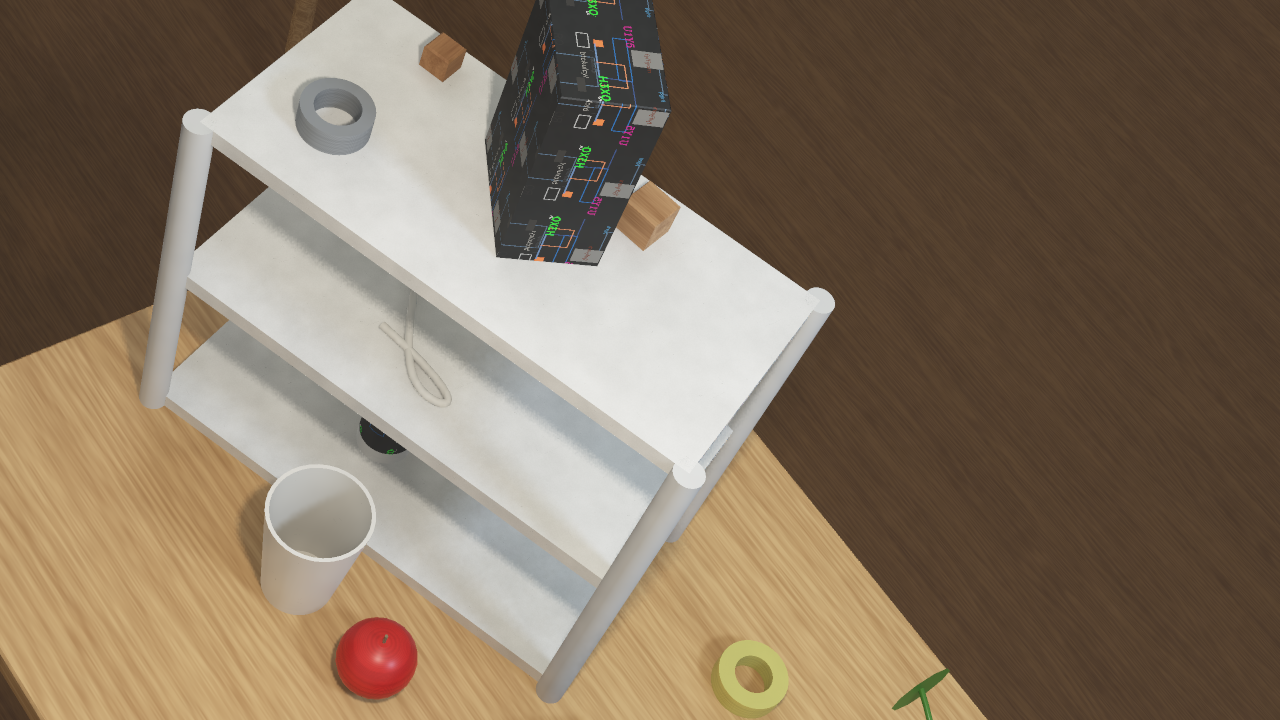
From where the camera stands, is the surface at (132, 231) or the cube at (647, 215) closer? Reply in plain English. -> The surface at (132, 231) and the cube at (647, 215) differ in depth, and the closer of them is the cube at (647, 215).
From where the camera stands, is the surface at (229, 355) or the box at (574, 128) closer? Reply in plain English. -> The surface at (229, 355) and the box at (574, 128) differ in depth, and the closer of them is the box at (574, 128).
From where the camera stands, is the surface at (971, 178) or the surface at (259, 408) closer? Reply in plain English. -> The surface at (971, 178) and the surface at (259, 408) differ in depth, and the closer of them is the surface at (259, 408).
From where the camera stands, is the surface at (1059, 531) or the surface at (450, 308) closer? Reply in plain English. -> The surface at (1059, 531) and the surface at (450, 308) differ in depth, and the closer of them is the surface at (450, 308).
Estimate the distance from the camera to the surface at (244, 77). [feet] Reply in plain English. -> From the viewpoint of this photo, the surface at (244, 77) is 8.3 feet away.
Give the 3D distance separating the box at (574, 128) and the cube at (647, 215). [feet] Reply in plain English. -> The direct distance between the box at (574, 128) and the cube at (647, 215) works out to 0.4 feet.
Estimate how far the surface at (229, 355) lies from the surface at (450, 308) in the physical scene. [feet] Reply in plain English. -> The actual distance between the surface at (450, 308) and the surface at (229, 355) is close to 1.2 feet.
